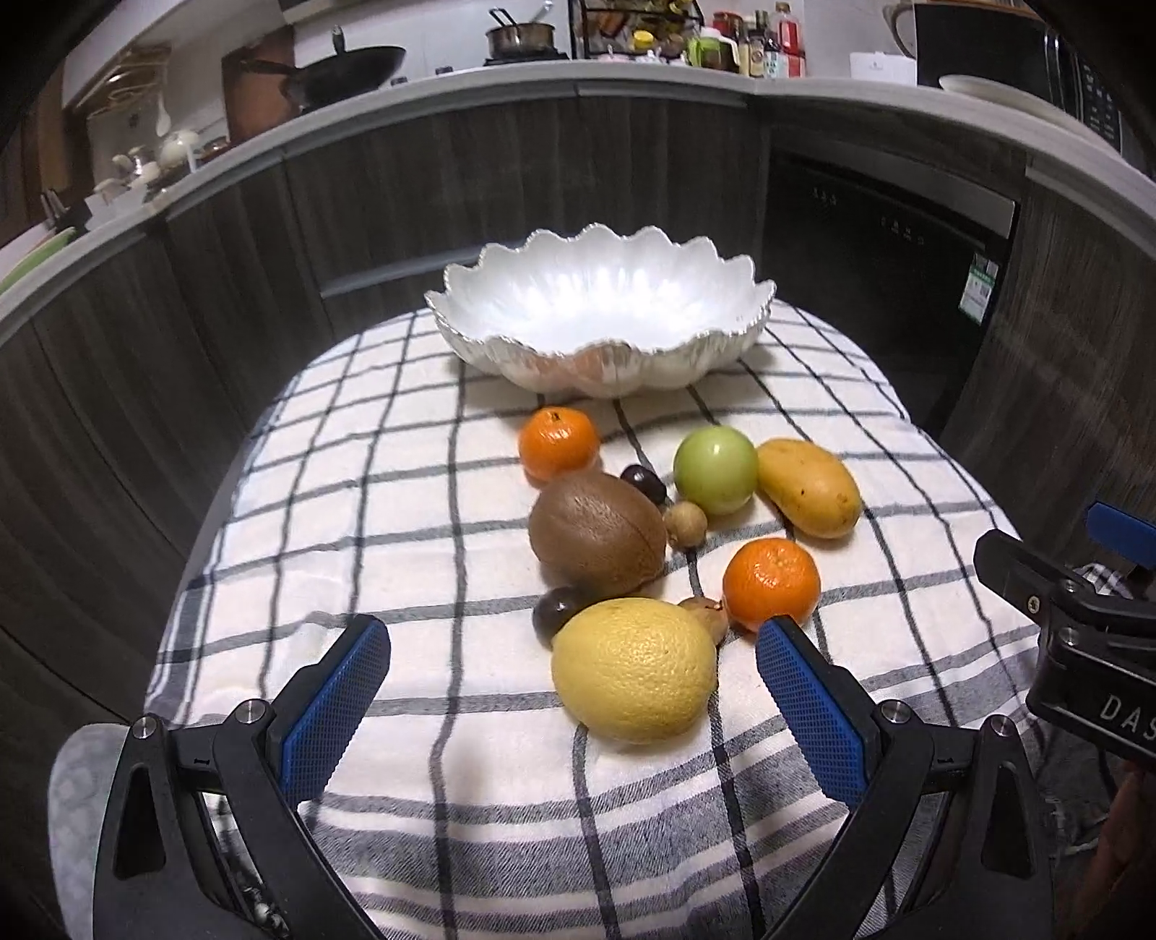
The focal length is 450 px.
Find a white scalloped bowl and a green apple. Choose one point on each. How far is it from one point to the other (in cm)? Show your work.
White scalloped bowl: at (738, 304), depth: about 35.2 cm
Green apple: at (716, 471), depth: about 21.9 cm
Offset in the image plane: about 17.3 cm
Depth offset = 35.2 - 21.9 = 13.3 cm
Straight-line distance = sqrt(offset in the image plane^2 + depth offset^2) = sqrt(17.3^2 + 13.3^2) = 21.8 cm
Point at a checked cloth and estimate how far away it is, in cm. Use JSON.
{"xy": [405, 463], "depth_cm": 28.8}
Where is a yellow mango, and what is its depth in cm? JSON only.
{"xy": [810, 489], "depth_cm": 21.2}
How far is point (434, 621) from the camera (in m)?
0.21
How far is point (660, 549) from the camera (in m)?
0.20
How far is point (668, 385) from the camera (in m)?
0.29
